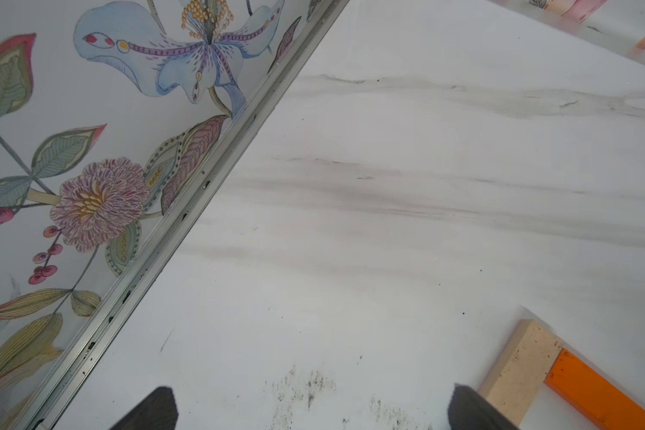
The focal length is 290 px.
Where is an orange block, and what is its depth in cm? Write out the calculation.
Pixel: (607, 407)
Endpoints: (597, 425), (622, 393)
Size in pixels = √((622 - 597)² + (425 - 393)²) = 41 px
Actual size ≈ 3.2 cm
Depth = focal length × actual size / size in pixels = 290 × 3.2 / 41 = 22.6 cm
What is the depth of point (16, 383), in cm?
27.2
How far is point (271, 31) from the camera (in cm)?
34.1
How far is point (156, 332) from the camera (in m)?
0.26
